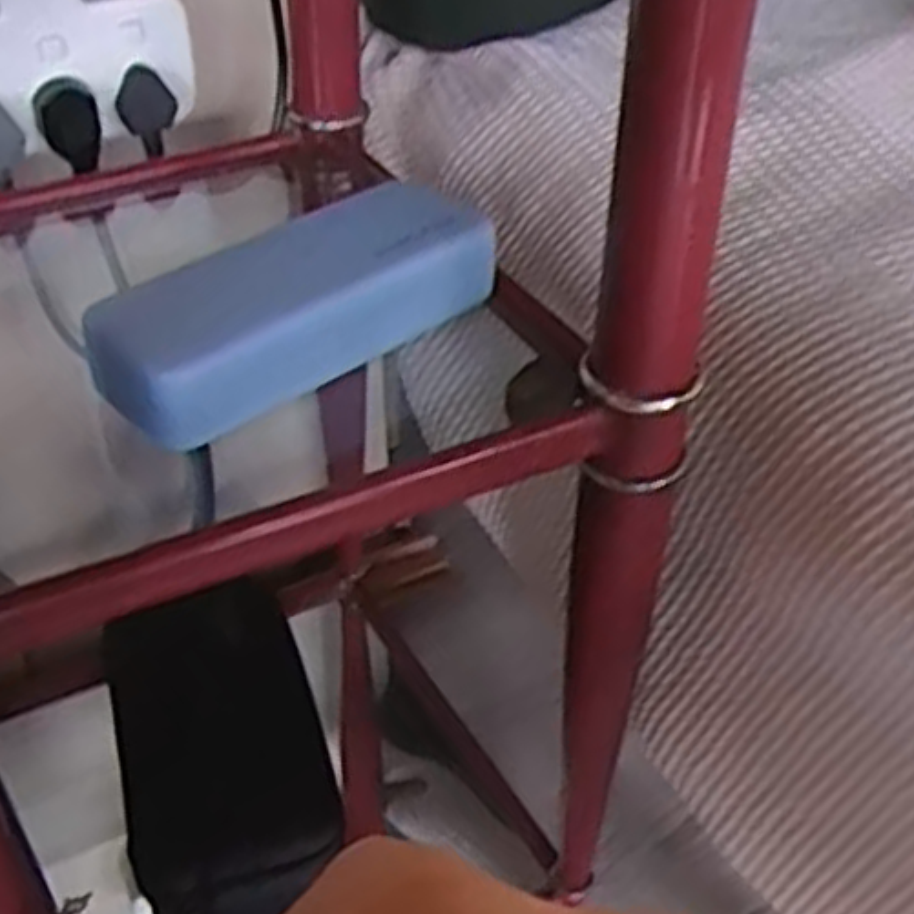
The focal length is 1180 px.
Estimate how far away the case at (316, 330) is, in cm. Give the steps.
Opposite edges: (102, 393), (493, 226)
Actual span ≈ 16.8 cm
Apparent span = √((493 − 102)² + (393 − 226)²) = 425 px
Depth = focal length × actual span ÷ apparent span = 1180 × 16.8 ÷ 425 = 46.6 cm
